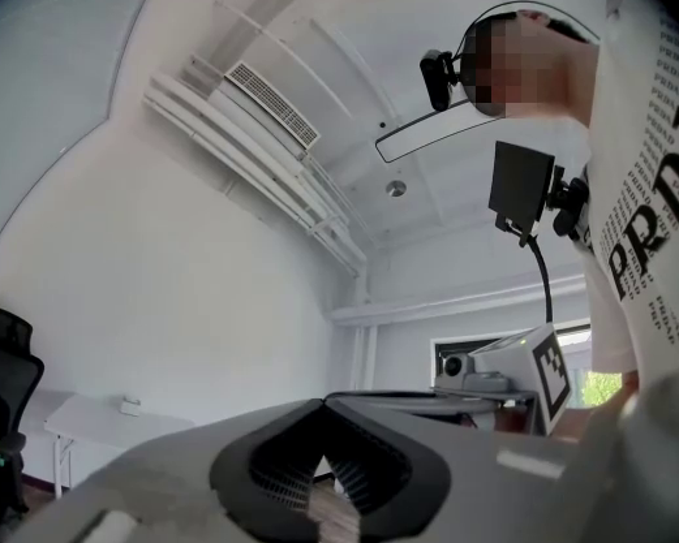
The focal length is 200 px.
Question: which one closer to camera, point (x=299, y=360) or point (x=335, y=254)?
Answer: point (x=299, y=360)

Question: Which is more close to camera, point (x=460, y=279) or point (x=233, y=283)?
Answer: point (x=233, y=283)

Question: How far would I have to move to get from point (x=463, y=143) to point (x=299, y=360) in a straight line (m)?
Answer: 2.86 m

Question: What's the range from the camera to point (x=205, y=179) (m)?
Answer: 1.53 m

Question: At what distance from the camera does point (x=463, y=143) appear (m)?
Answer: 1.75 m

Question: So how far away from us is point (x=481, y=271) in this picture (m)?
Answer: 2.07 m

